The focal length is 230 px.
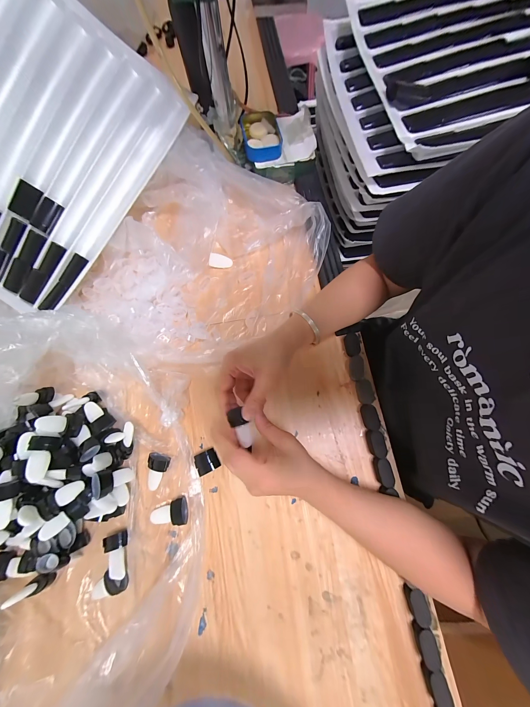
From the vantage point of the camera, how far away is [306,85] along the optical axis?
5.149 feet

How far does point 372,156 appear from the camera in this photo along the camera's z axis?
34.8 centimetres

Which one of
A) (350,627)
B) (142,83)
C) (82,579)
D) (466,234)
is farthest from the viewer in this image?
(142,83)

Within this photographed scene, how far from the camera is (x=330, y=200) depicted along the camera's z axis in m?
0.514

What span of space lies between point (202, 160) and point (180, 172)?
0.050 meters

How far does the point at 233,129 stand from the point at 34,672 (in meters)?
0.826

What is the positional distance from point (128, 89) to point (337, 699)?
0.961 m

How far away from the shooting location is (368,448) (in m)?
0.340

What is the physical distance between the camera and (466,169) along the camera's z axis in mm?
199

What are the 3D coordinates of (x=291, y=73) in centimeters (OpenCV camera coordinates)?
(16.8, -174.1, 141.8)

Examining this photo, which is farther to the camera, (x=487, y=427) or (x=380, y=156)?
(x=380, y=156)

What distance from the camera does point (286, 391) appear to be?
1.201 feet

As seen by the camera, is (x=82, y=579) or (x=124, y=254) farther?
(x=124, y=254)

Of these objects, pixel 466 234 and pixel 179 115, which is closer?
pixel 466 234

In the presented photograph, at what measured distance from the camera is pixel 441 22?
36.6 cm

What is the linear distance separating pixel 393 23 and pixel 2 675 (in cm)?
103.6

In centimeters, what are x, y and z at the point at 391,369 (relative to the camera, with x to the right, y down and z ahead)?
(18.4, 2.3, 33.1)

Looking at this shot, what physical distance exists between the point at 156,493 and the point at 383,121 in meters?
0.668

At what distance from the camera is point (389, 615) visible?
290 millimetres

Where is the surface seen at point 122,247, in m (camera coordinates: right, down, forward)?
(-0.267, -0.199, 0.426)

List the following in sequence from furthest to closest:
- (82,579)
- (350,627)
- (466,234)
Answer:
(82,579) > (350,627) > (466,234)

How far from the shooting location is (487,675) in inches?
20.65

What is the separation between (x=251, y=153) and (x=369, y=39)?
9.29 inches
